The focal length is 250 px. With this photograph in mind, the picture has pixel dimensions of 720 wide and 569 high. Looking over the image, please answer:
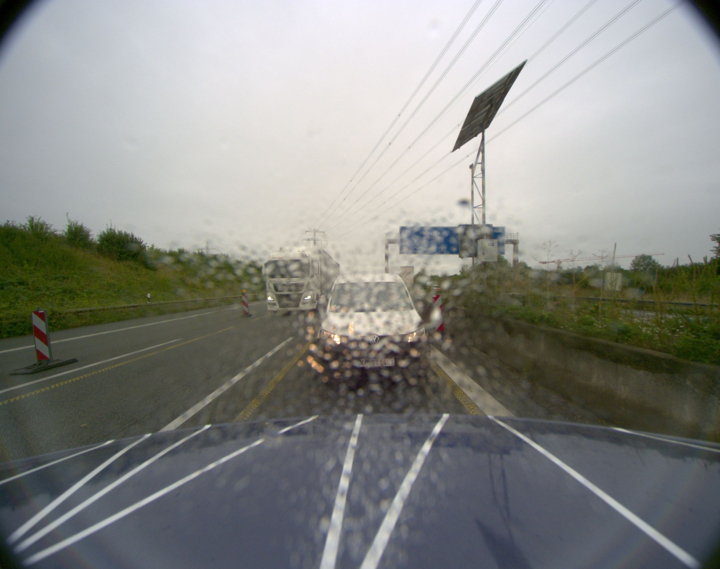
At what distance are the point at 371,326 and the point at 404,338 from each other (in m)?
0.58

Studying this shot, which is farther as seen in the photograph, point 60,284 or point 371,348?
point 60,284

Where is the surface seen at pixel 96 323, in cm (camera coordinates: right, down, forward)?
(-1237, 182, 1198)

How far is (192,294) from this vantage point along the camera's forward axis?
26056 millimetres

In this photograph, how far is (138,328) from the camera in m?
11.3

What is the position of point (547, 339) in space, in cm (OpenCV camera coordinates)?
(285, 83, 382)

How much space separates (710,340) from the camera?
2.11 meters

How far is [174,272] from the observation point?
28.2 m

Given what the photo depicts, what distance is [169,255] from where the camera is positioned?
104ft

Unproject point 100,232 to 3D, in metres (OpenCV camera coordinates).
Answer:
(-25.79, -5.13, 25.55)

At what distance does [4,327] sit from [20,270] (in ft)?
34.1

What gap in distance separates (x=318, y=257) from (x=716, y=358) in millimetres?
14556

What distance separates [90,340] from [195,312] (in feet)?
30.2

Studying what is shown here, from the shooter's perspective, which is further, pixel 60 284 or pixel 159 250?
pixel 159 250

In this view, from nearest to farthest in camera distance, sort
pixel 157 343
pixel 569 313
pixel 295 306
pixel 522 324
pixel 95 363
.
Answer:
pixel 522 324 → pixel 569 313 → pixel 95 363 → pixel 157 343 → pixel 295 306

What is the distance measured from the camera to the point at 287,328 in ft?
33.4

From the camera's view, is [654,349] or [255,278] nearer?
[654,349]

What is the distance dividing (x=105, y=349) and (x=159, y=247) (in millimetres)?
29047

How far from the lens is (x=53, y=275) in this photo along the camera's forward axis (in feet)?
54.0

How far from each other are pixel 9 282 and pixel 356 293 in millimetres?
20221

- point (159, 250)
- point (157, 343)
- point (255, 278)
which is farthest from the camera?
point (255, 278)

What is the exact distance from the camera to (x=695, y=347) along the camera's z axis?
7.53 feet

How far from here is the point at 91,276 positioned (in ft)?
61.4
